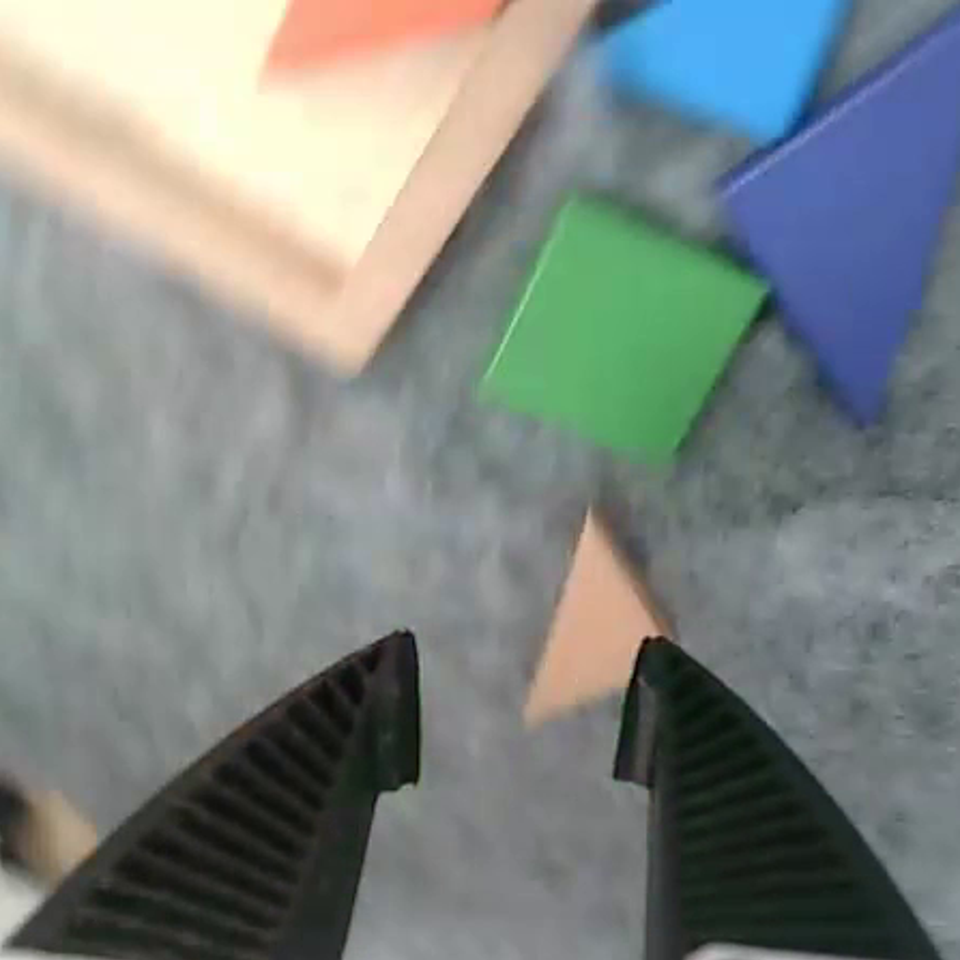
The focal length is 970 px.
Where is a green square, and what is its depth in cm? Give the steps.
Position in the image: (621, 327)
Edges: (579, 435), (671, 234)
Span in pixels = sqrt((671 - 579)**2 + (435 - 234)**2) = 221 px
Physical span ~ 3.5 cm
Distance from the camera = focal length * physical span / span in pixels = 970 * 3.5 / 221 = 15.4 cm
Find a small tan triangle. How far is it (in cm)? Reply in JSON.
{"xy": [591, 626], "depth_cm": 17.9}
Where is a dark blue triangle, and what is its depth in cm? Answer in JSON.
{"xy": [862, 202], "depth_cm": 14.5}
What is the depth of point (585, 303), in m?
0.15
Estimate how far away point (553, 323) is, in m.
0.15
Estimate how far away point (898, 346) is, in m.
0.15
